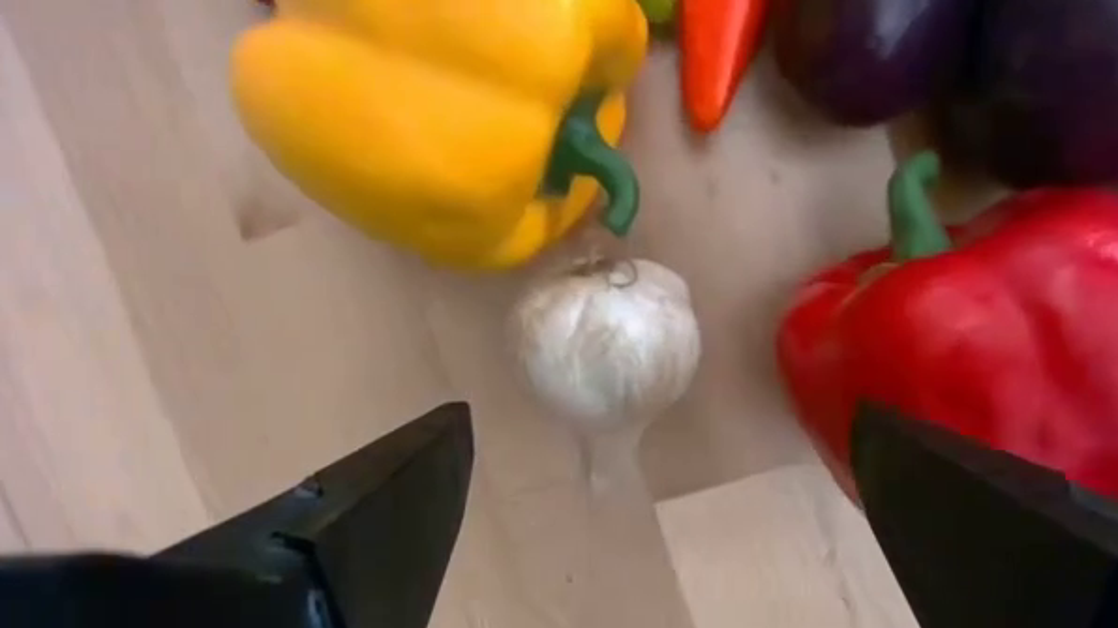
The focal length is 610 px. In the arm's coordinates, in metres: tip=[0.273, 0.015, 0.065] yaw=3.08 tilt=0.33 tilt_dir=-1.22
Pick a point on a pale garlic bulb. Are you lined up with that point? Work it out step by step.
Pale garlic bulb: at (603, 321)
Spot straight below the gripper: (669, 406)
Error right in the picture ≈ -0.015 m
Error up in the picture ≈ 0.021 m
Picture right, in the arm's axes = (cos(yaw), sin(yaw)) = (cos(3.08), sin(3.08)) = (-0.998, 0.062)
Picture up, in the arm's axes = (-sin(yaw), cos(yaw)) = (-0.062, -0.998)
Move = error right × picture right + error up × picture up = -0.015 × (-0.998, 0.062) + 0.021 × (-0.062, -0.998) = (0.014, -0.022) m
Target = tip + move = (0.273, 0.015) + (0.014, -0.022) = (0.287, -0.007) m
Length of the move = √(0.014² + (-0.022)²) = 0.026 m
Lined up (within 0.02 m)? 0.026 ≥ 0.02, so no
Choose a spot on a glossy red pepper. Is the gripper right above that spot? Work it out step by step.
Glossy red pepper: at (1015, 330)
Spot straight below the gripper: (669, 406)
Error right in the picture ≈ 0.064 m
Error up in the picture ≈ 0.020 m
Picture right, in the arm's axes = (cos(yaw), sin(yaw)) = (cos(3.08), sin(3.08)) = (-0.998, 0.062)
Picture up, in the arm's axes = (-sin(yaw), cos(yaw)) = (-0.062, -0.998)
Move = error right × picture right + error up × picture up = 0.064 × (-0.998, 0.062) + 0.020 × (-0.062, -0.998) = (-0.065, -0.016) m
Target = tip + move = (0.273, 0.015) + (-0.065, -0.016) = (0.208, -0.001) m
Length of the move = √((-0.065)² + (-0.016)²) = 0.067 m
Lined up (within 0.02 m)? 0.067 ≥ 0.02, so no
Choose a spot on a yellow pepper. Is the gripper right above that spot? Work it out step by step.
Yellow pepper: at (432, 109)
Spot straight below the gripper: (669, 406)
Error right in the picture ≈ -0.045 m
Error up in the picture ≈ 0.062 m
Picture right, in the arm's axes = (cos(yaw), sin(yaw)) = (cos(3.08), sin(3.08)) = (-0.998, 0.062)
Picture up, in the arm's axes = (-sin(yaw), cos(yaw)) = (-0.062, -0.998)
Move = error right × picture right + error up × picture up = -0.045 × (-0.998, 0.062) + 0.062 × (-0.062, -0.998) = (0.041, -0.065) m
Target = tip + move = (0.273, 0.015) + (0.041, -0.065) = (0.314, -0.050) m
Length of the move = √(0.041² + (-0.065)²) = 0.077 m
Lined up (within 0.02 m)? 0.077 ≥ 0.02, so no
